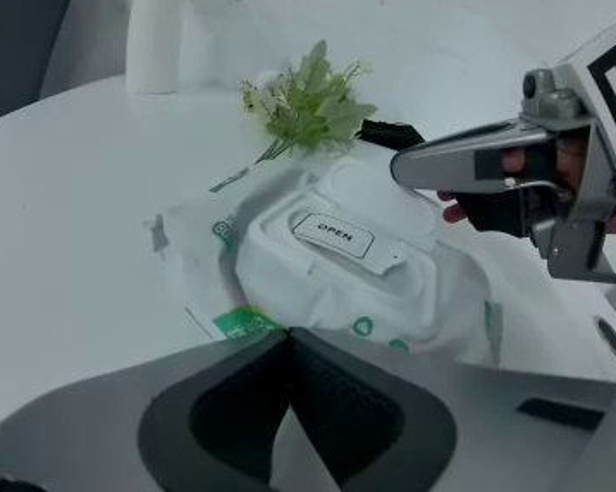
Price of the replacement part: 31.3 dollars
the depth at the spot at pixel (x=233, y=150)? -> Somewhere near 27.5 centimeters.
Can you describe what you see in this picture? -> A white pack of wipes with its lid raised lies on a white table near a sprig of green leaves, with a gripper at the bottom edge and another gripper device reaching in from the right.
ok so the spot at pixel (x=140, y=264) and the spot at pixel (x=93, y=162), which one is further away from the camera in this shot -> Looks like the spot at pixel (x=93, y=162).
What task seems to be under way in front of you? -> The lid of a wipes pack is being opened or closed.
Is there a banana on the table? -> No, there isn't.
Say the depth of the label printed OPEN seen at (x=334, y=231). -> The depth is 14.9 centimeters.
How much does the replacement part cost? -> 31.3 dollars
